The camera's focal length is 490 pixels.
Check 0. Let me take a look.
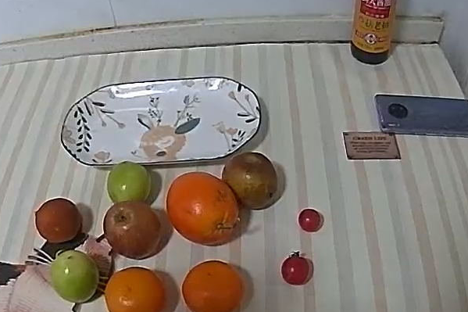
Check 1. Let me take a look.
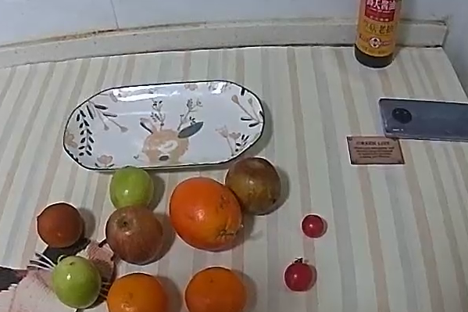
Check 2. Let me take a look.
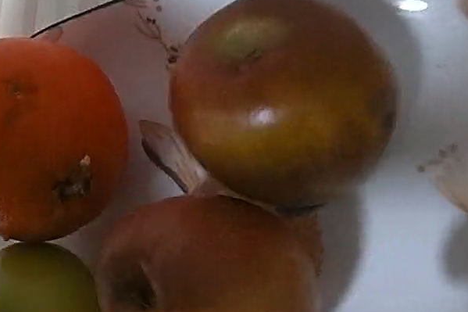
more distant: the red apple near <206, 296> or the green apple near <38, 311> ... the green apple
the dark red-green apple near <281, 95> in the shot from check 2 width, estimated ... 5.8 centimetres
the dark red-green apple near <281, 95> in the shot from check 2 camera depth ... 11.7 centimetres
